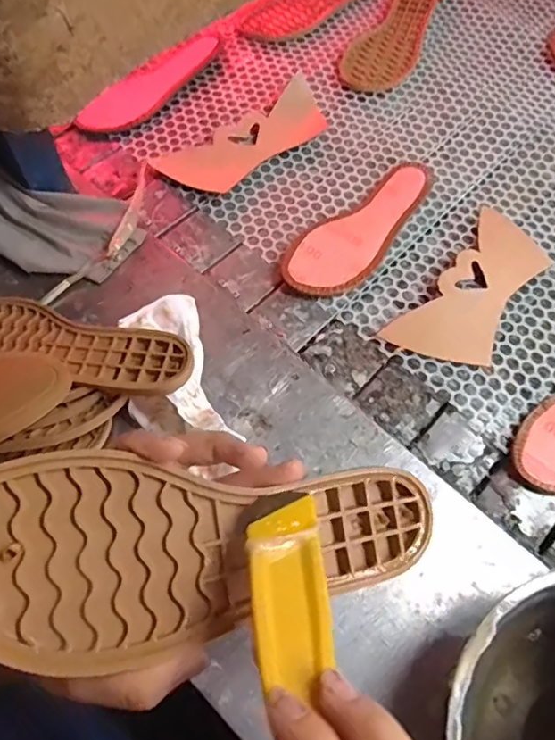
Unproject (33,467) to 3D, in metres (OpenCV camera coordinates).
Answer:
(-0.101, 0.040, 0.219)

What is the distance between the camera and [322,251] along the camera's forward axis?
544 millimetres

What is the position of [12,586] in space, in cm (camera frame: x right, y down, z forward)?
(-10.5, 8.5, 20.8)

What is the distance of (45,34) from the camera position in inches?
15.22

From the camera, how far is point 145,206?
0.57 meters

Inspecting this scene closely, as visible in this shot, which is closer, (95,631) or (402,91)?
(95,631)

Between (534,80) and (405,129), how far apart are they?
196mm

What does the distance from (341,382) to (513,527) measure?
18.7 centimetres

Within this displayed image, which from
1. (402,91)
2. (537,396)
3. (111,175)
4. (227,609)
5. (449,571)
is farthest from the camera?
(402,91)

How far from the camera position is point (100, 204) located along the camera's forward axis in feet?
1.70

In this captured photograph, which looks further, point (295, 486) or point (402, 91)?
point (402, 91)

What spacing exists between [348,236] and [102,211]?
248 mm

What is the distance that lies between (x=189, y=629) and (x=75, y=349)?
26.7cm

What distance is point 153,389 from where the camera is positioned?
1.319ft

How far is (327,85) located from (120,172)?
0.897ft

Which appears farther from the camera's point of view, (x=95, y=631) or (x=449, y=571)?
(x=449, y=571)

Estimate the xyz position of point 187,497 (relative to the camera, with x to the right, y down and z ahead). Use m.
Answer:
(-0.040, 0.057, 0.239)

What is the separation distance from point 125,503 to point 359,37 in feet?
2.25

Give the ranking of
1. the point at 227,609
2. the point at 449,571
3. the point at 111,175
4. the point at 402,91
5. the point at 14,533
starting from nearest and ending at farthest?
the point at 14,533 → the point at 227,609 → the point at 449,571 → the point at 111,175 → the point at 402,91

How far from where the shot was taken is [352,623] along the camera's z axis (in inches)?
15.04

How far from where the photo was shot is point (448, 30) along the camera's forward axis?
0.70 m

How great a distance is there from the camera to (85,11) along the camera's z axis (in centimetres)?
40.0

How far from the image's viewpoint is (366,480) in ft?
0.91
